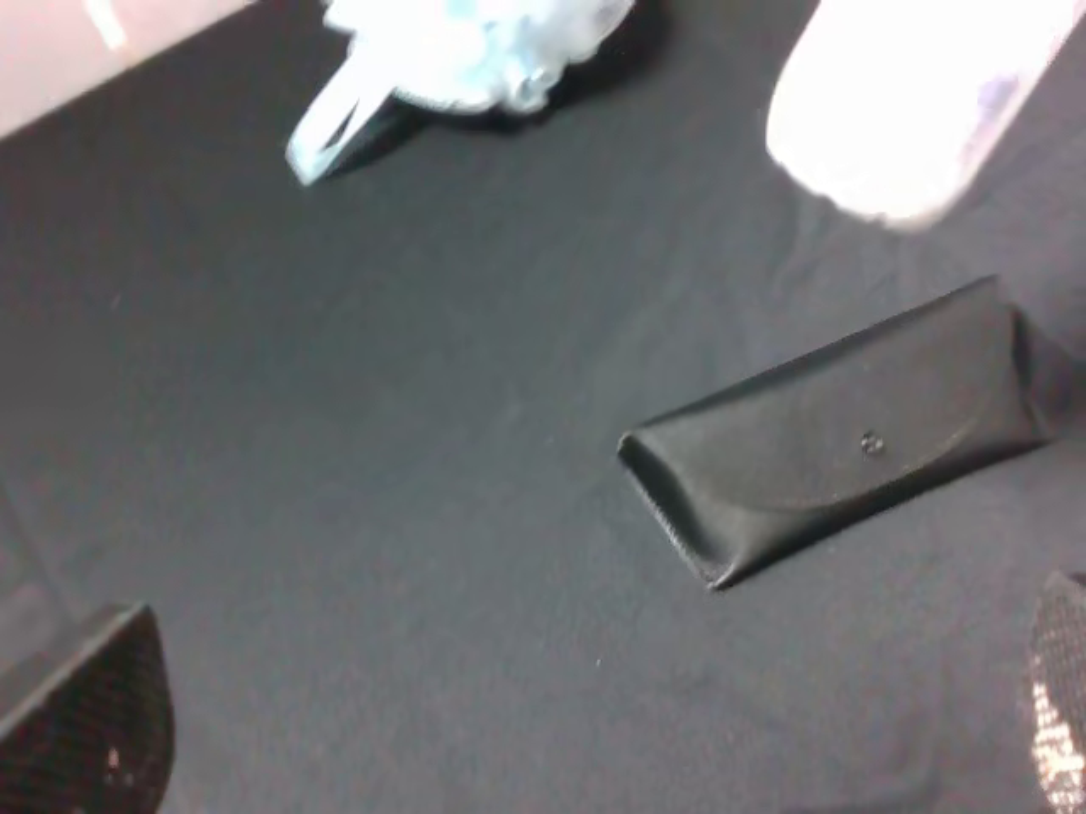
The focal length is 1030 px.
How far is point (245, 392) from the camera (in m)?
0.47
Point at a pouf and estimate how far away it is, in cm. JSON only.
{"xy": [467, 43], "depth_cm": 48.4}
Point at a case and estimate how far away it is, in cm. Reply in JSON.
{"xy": [839, 451], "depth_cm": 41.7}
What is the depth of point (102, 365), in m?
0.48
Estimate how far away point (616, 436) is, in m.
0.46
